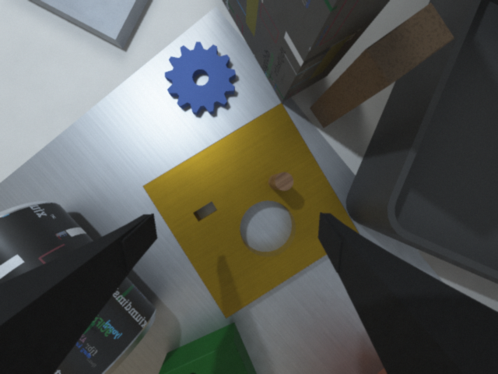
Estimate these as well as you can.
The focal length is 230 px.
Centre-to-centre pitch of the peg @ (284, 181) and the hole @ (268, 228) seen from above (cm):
4.0
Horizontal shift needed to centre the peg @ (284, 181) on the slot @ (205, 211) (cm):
6.4
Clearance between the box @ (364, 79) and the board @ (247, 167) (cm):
2.4
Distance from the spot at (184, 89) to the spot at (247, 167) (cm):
8.6
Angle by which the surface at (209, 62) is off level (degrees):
0
